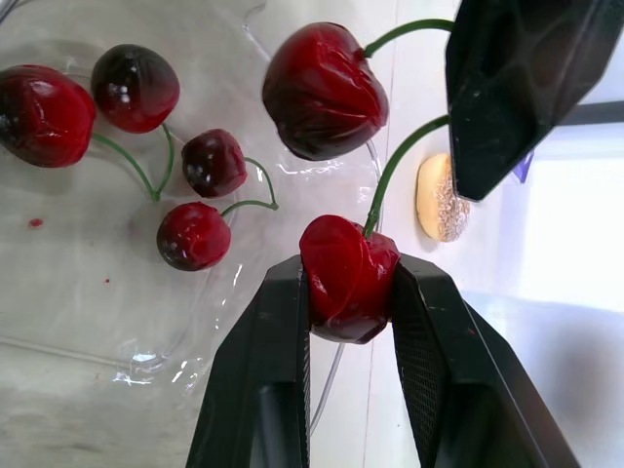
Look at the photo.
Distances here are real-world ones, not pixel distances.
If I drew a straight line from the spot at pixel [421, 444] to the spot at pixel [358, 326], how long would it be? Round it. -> roughly 3 cm
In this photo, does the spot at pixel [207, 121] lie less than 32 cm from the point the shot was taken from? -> yes
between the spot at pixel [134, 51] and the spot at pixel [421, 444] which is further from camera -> the spot at pixel [134, 51]
